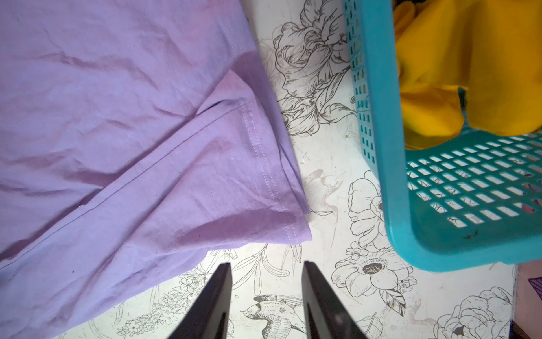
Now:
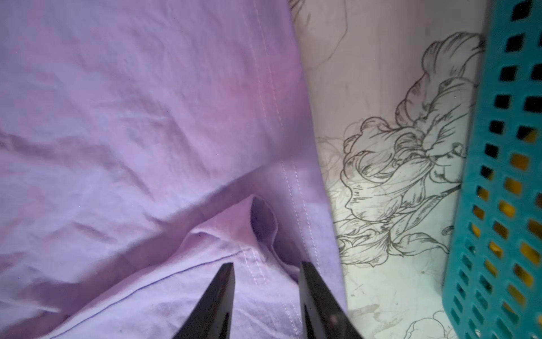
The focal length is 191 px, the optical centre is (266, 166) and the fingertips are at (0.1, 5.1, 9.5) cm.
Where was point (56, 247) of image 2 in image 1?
[95, 138]
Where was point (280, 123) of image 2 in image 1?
[227, 20]
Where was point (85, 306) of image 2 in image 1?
[118, 178]
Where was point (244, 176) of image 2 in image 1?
[212, 64]
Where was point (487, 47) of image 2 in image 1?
out of view
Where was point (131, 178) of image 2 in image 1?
[144, 77]
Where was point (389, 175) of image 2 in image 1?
[306, 61]
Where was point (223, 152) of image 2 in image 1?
[198, 48]
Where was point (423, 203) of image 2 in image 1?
[333, 79]
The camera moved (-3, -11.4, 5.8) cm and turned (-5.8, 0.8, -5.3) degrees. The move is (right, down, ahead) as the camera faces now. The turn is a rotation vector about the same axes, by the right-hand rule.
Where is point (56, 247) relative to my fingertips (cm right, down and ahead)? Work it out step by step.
Match in image 1: (95, 138)
Lens distortion: small
With the camera's turn undone = (95, 138) rotated by (5.8, -0.8, 5.3) degrees = (90, 101)
Shift in y = 101 − 247 = -146 px
Pixels from centre = 101 − 166 = -65 px
Depth = (focal length × move down − pixels from centre × move ahead) ÷ shift = (191 × (-11.4) − (-65) × 5.8) ÷ (-146) = (-2177.4 − (-377)) ÷ (-146) = -1800.4 ÷ (-146) = 12.3 cm
Right of the camera ≈ -13.6 cm
Down from the camera ≈ 4.9 cm
Offset = (right, down, depth) − fingertips = (-13.6, 4.9, 12.3) − (0.1, 5.1, 9.5) = (-13.7, -0.2, 2.8) cm
Would closing now pinch that exact spot? no
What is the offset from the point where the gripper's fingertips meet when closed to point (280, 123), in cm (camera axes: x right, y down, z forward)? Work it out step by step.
Match in image 1: (227, 20)
Lens distortion: small, but non-square pixels can throw off triangulation
Depth ≈ 10.7 cm
Right of the camera = (x − centre x) × depth ÷ focal length = (280 − 266) × 10.7 ÷ 191 = 0.8 cm
Down from the camera = (y − centre y) × depth ÷ focal length = (123 − 166) × 10.7 ÷ 191 = -2.4 cm
Offset = (right, down, depth) − fingertips = (0.8, -2.4, 10.7) − (0.1, 5.1, 9.5) = (0.7, -7.5, 1.2) cm
Would closing now pinch that exact spot? no
